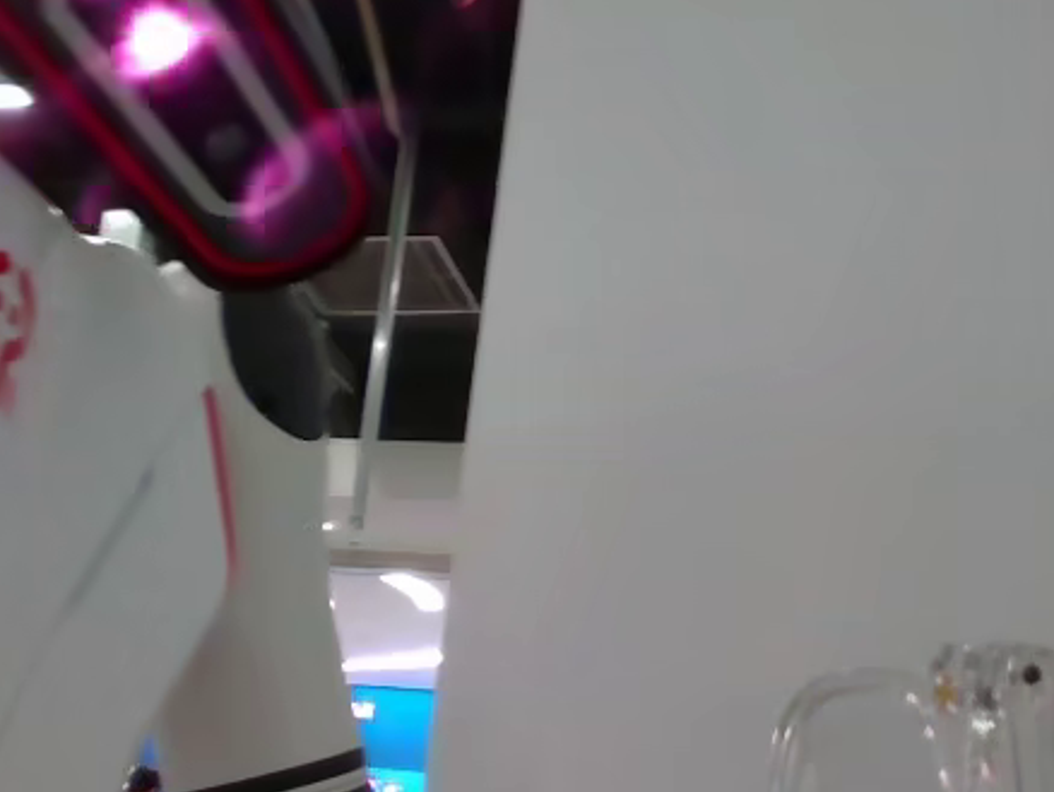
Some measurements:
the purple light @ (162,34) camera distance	254 millimeters.
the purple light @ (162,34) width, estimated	15 millimeters.
